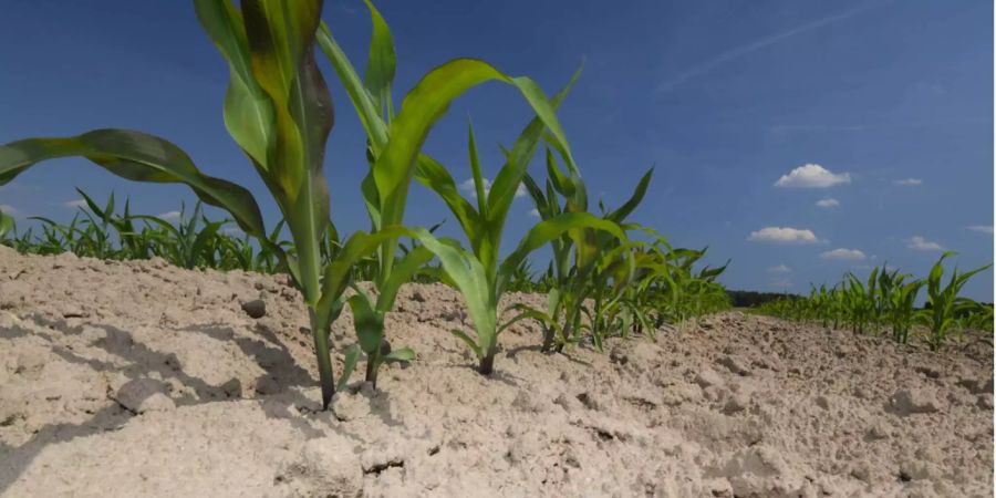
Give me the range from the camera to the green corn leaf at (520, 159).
55.4 centimetres
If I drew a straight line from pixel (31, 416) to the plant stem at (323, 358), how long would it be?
15.3 centimetres
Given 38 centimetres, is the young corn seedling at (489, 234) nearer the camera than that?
No
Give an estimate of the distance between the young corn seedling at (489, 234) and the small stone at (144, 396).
24.8 centimetres
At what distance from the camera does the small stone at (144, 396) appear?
42.5 centimetres
